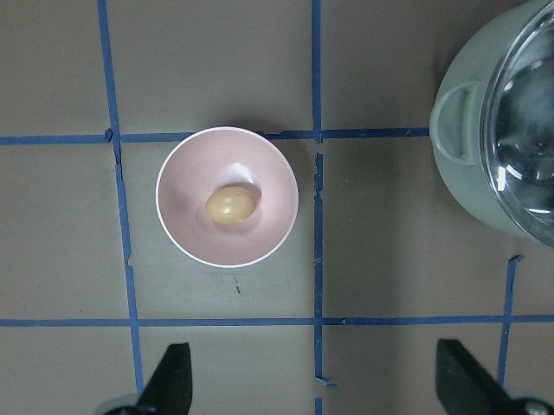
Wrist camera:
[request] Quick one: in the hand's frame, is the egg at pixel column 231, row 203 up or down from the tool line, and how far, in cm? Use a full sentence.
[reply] The up/down move of the end effector in its own frame that lines it up with the egg at pixel column 231, row 203 is 3 cm up.
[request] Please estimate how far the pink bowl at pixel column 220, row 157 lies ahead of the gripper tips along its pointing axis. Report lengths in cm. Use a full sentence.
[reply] The approach depth from the fingertips to the pink bowl at pixel column 220, row 157 is about 31 cm.
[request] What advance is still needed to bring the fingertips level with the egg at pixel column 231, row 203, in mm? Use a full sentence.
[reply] The fingertips would draw level with the egg at pixel column 231, row 203 after a forward move of 290 mm.
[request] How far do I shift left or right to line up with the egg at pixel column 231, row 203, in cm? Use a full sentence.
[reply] Compared with the fingertips, the egg at pixel column 231, row 203 sits off to the side by 7 cm left.
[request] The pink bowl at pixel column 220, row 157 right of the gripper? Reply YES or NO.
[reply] NO
